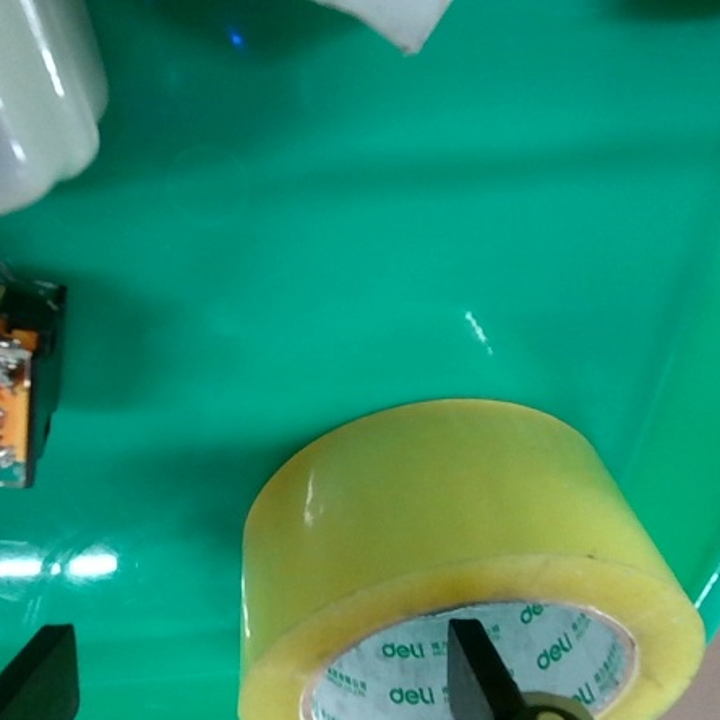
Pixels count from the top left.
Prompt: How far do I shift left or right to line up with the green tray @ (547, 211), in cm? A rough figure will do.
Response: right by 6

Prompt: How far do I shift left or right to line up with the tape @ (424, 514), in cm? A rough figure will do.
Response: right by 4

